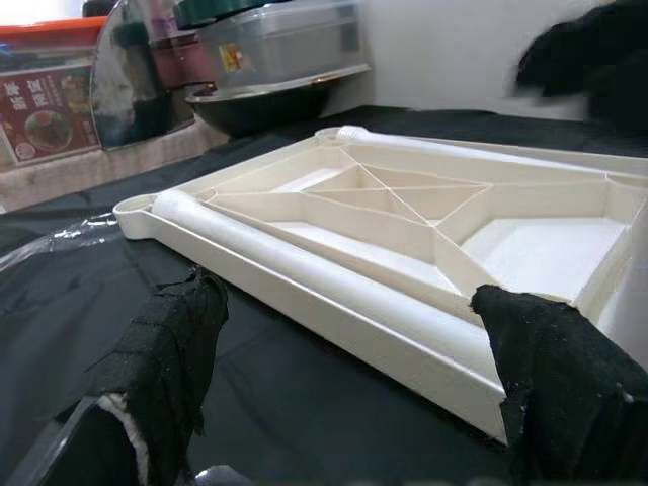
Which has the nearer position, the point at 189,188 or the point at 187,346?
the point at 187,346

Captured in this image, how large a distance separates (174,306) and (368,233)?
0.888 feet

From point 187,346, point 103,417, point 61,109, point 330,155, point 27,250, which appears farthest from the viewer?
point 61,109

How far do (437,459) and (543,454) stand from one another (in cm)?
13.0

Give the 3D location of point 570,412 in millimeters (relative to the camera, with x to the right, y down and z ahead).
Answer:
(39, 27, 66)

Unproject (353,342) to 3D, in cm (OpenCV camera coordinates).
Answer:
(1.5, 5.8, 23.7)

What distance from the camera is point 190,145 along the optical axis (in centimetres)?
101.6

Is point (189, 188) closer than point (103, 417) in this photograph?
No

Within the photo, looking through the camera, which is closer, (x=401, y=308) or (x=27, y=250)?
(x=401, y=308)

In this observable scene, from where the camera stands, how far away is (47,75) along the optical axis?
86.9 centimetres

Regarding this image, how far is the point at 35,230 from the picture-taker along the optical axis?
527 mm

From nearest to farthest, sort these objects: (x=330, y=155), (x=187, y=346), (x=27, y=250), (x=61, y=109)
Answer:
(x=187, y=346) → (x=27, y=250) → (x=330, y=155) → (x=61, y=109)

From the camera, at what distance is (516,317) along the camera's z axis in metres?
0.085

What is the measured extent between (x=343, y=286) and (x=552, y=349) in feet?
0.553

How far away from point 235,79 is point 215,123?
0.101m

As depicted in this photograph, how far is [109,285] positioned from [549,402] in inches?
15.21

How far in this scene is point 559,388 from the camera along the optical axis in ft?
0.227

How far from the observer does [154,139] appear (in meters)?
0.983

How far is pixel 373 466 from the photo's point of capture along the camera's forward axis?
0.190 metres

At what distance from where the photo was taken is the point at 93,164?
3.023 ft

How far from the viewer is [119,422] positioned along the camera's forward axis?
0.059 m

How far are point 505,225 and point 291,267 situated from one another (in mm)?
187

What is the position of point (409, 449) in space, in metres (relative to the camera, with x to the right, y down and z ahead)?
(0.038, 0.097, 0.193)
